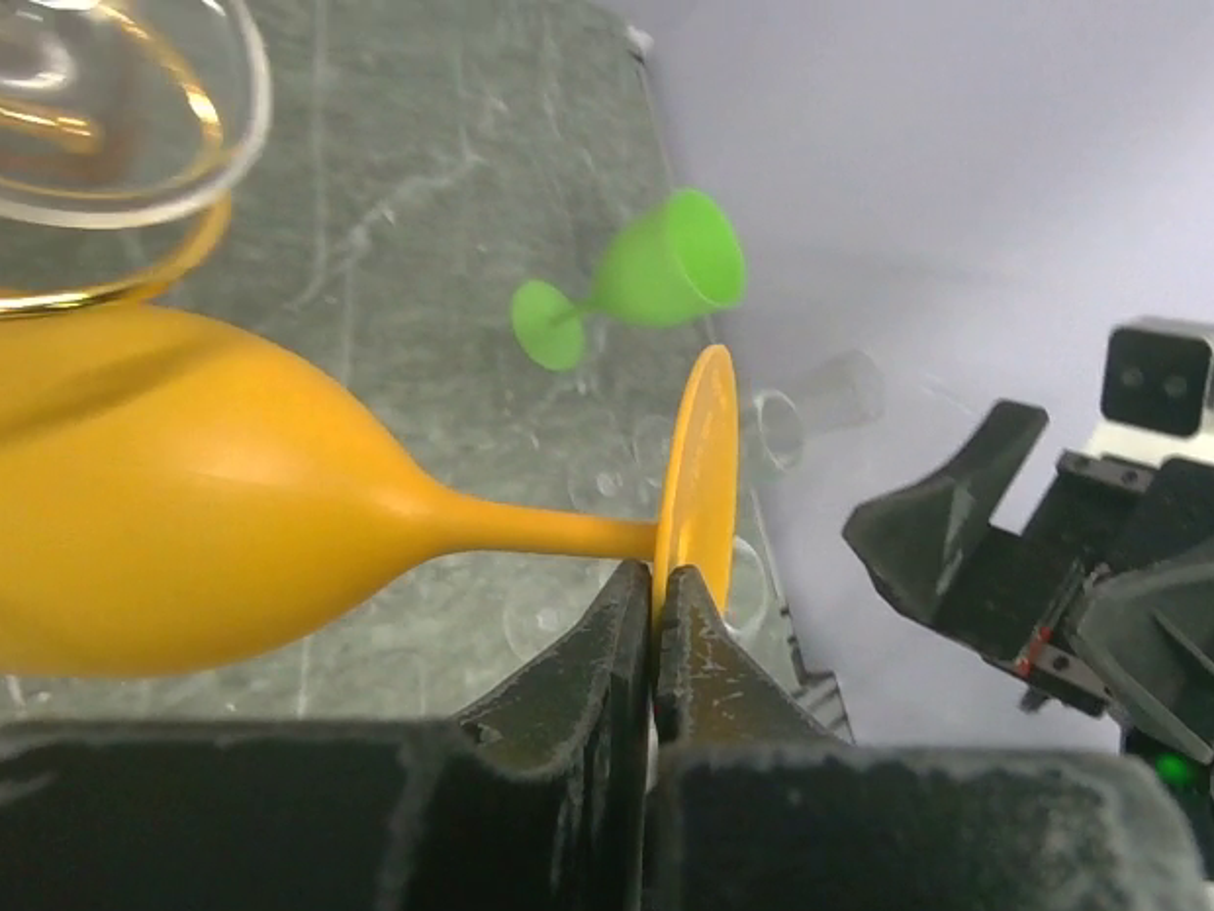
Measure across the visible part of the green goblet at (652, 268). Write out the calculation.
Physical size: about 18.6 cm
Opposite edges: (513, 323), (736, 236)
Size in pixels = sqrt((736 - 513)^2 + (323 - 236)^2) = 239 px
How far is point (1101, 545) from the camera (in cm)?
32.0
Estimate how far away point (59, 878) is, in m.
0.031
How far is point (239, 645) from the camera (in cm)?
16.0
